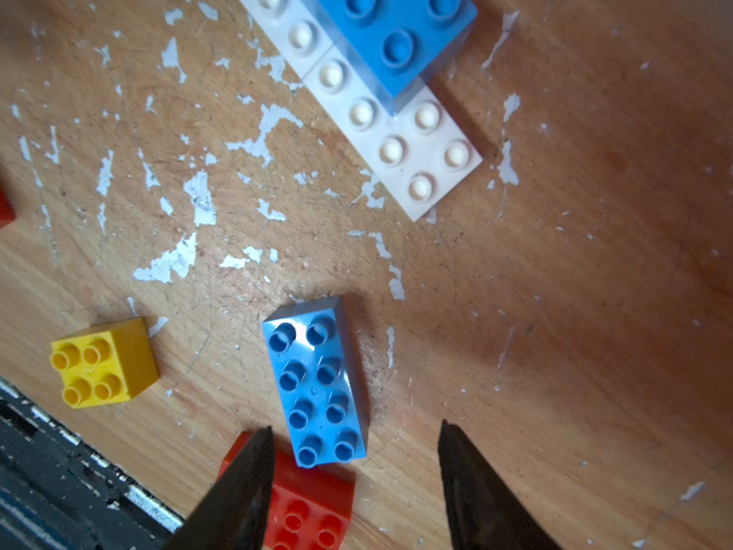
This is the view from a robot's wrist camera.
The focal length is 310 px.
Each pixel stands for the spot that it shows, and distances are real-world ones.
range the spot at column 387, row 102 to the spot at column 357, row 364: 0.105 m
range the blue brick located at column 319, row 385 to the table located at column 592, row 286: 0.123 m
range the yellow brick located at column 105, row 361 to the spot at column 2, row 495: 0.140 m
range the spot at column 359, row 353 to the spot at column 380, row 261: 0.042 m
range the spot at column 686, row 61 to the spot at column 359, row 272: 0.148 m
more remote of the spot at column 2, row 495 and the blue brick located at column 319, row 385: the spot at column 2, row 495
the spot at column 359, row 272 camera range: 0.142 m
the table located at column 592, row 286 distance from lens: 0.136 m
